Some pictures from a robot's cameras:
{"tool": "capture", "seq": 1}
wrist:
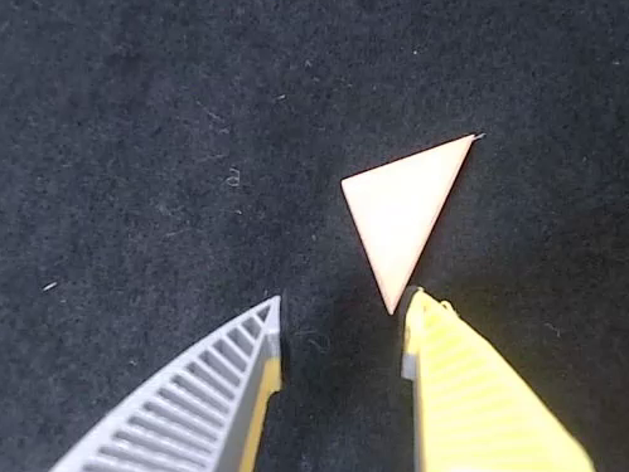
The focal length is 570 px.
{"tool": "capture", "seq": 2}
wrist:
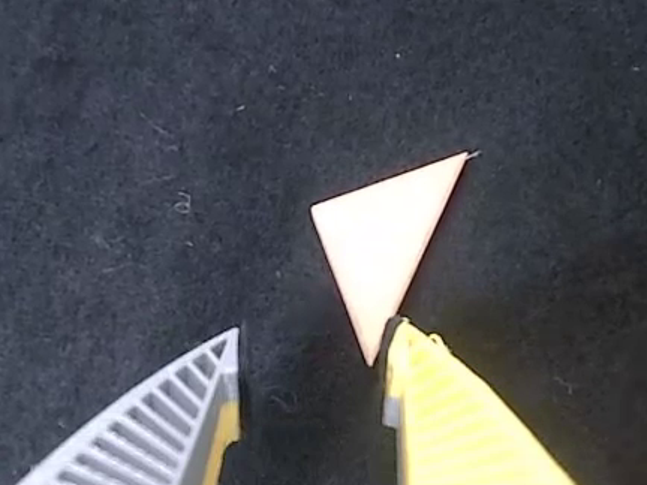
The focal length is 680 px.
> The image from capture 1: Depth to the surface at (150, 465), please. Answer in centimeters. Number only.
8.0
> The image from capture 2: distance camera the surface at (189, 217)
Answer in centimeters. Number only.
14.9
